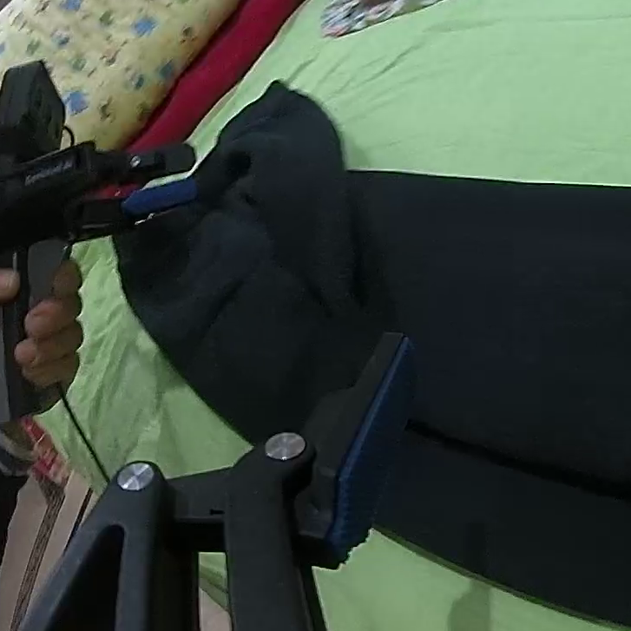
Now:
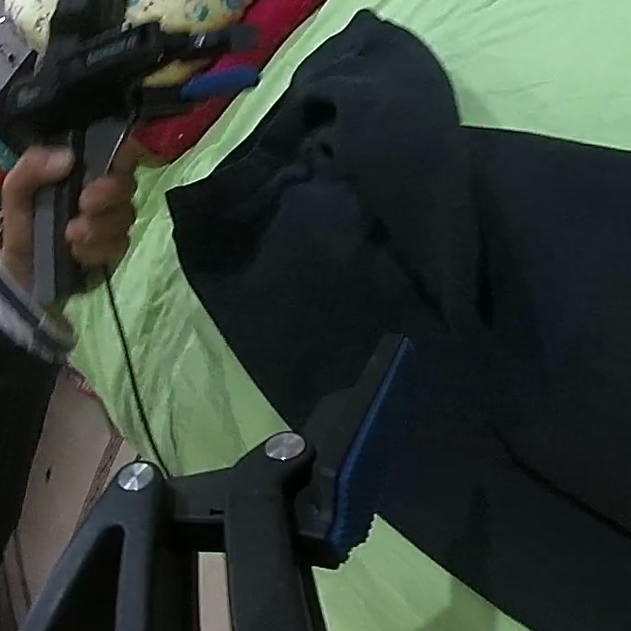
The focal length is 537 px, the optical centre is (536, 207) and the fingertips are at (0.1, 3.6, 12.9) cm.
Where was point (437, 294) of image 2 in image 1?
[334, 305]
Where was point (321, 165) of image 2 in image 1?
[242, 210]
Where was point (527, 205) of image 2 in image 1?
[391, 223]
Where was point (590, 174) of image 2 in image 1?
[452, 199]
